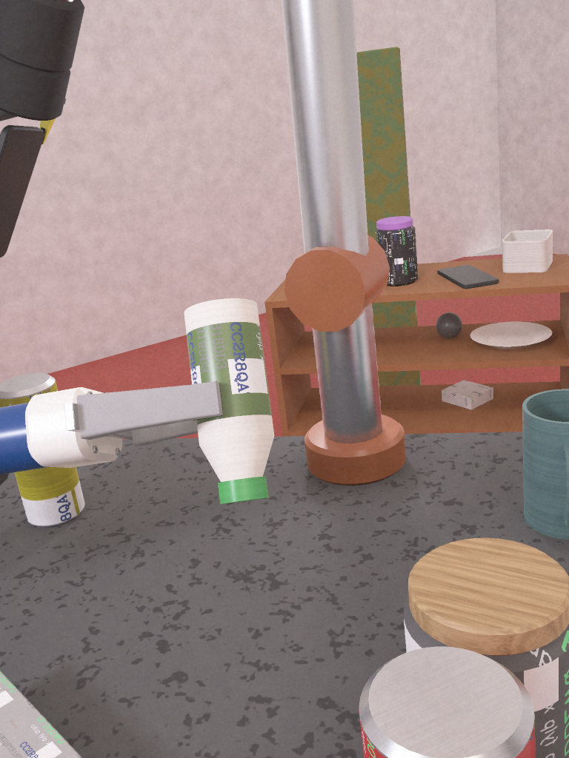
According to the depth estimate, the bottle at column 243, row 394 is 47.2 cm from the camera.
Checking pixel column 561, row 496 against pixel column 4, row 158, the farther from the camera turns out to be pixel column 4, row 158.
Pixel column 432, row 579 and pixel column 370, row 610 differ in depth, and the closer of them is pixel column 432, row 579.
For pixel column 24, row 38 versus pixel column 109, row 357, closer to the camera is pixel column 24, row 38.
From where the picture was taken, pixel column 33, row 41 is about 68.0 cm away.
